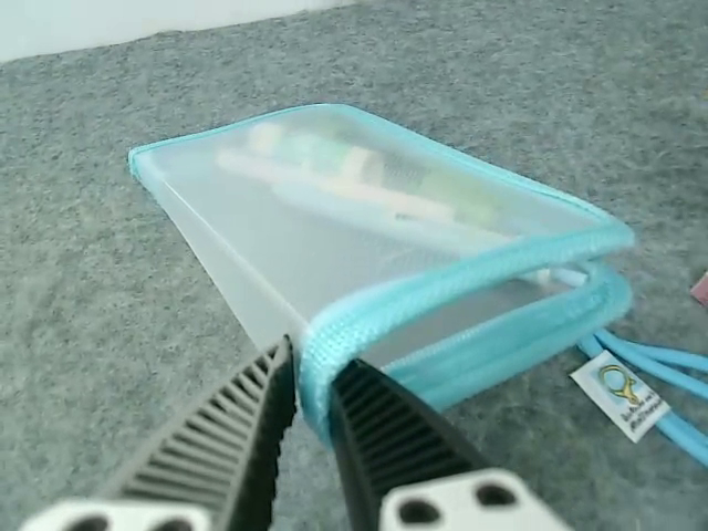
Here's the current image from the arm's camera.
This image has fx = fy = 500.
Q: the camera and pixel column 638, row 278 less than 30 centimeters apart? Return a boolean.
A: true
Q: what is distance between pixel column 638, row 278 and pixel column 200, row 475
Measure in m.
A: Around 0.187 meters.
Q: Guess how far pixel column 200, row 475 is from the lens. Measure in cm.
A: Around 8.1 centimeters.
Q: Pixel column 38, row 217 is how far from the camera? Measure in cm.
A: That's 26.0 centimeters.
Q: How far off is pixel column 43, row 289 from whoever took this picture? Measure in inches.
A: About 9.2 inches from the camera.
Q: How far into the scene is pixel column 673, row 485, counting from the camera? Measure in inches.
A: Roughly 6.3 inches from the viewpoint.
